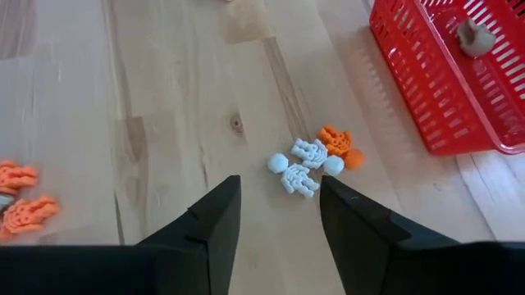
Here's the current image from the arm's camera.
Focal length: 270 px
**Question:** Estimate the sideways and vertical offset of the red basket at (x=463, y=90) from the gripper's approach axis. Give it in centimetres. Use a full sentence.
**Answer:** To center the red basket at (x=463, y=90) on the tool axis, the gripper moves 10.1 cm right and 3.4 cm up.

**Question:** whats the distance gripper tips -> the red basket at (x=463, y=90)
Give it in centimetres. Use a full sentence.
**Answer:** Measured from the fingertips, the red basket at (x=463, y=90) is 11.7 cm away.

